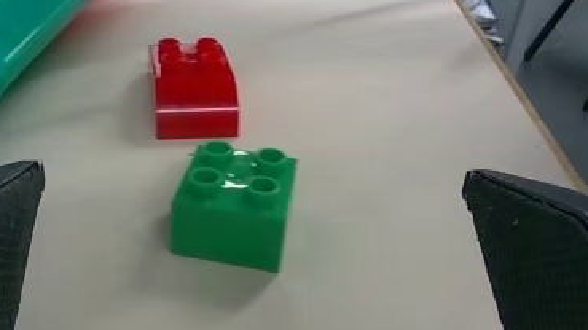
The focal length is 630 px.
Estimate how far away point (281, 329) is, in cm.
16.3
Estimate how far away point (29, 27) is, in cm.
24.5
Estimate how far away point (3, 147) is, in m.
0.232
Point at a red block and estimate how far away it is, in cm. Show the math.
Pixel: (192, 74)
Edge pixels: (153, 88), (236, 88)
Size in pixels = 236 − 153 = 83 px
Real size ≈ 3.2 cm
Distance = focal length × real size ÷ size in pixels = 630 × 3.2 ÷ 83 = 24.3 cm
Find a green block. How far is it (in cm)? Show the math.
Pixel: (231, 201)
Edge pixels: (175, 194), (287, 212)
Size in pixels = √((287 − 175)² + (212 − 194)²) = 113 px
Real size ≈ 3.2 cm
Distance = focal length × real size ÷ size in pixels = 630 × 3.2 ÷ 113 = 17.8 cm
